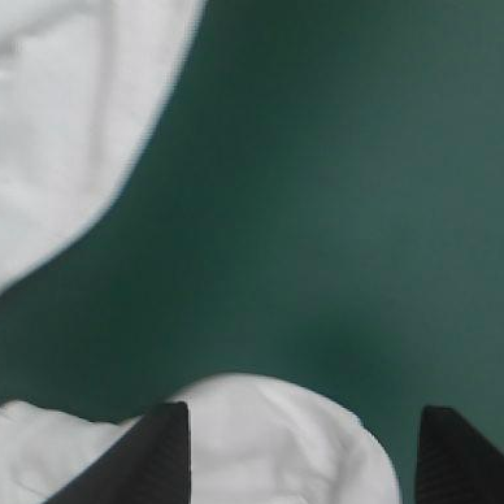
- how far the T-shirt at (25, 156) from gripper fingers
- about 251 mm
